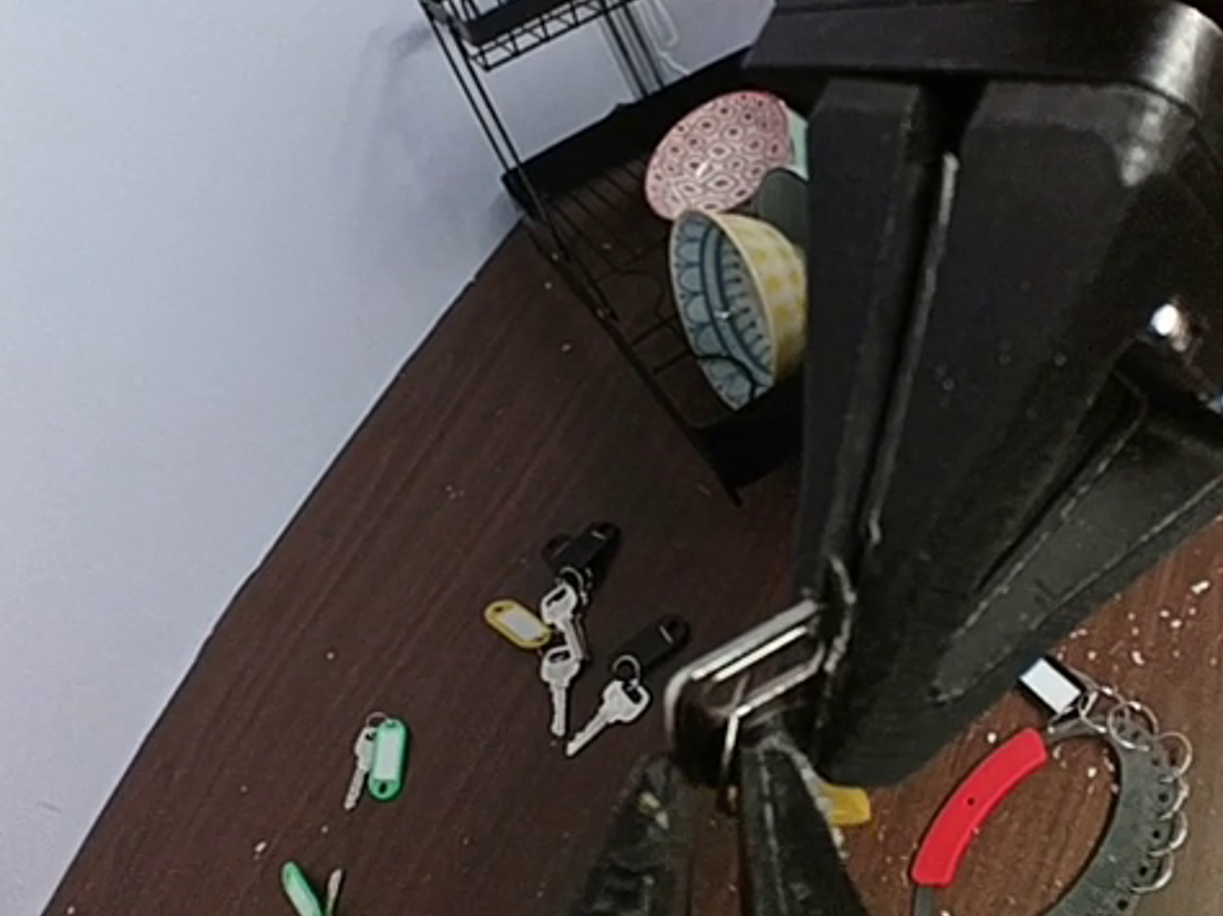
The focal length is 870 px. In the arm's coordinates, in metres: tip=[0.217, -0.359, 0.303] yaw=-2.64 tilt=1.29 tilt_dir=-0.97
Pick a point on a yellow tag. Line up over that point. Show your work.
Yellow tag: pixel (509, 617)
Going straight down, the gripper lands at: (717, 784)
Gap right in the image ≈ -0.231 m
Gap up in the image ≈ 0.213 m
Image right, in the arm's axes = (cos(yaw), sin(yaw)) = (cos(-2.64), sin(-2.64)) = (-0.877, -0.481)
Image up, in the arm's axes = (-sin(yaw), cos(yaw)) = (0.481, -0.877)
Move = gap right * image right + gap up * image up = -0.231 * (-0.877, -0.481) + 0.213 * (0.481, -0.877) = (0.305, -0.076) m
New position = tip + move = (0.217, -0.359) + (0.305, -0.076) = (0.522, -0.435) m
Length of the move = sqrt(0.305^2 + (-0.076)^2) = 0.314 m
Lined up to begin with (within 0.02 m)? 0.314 >= 0.02, so no
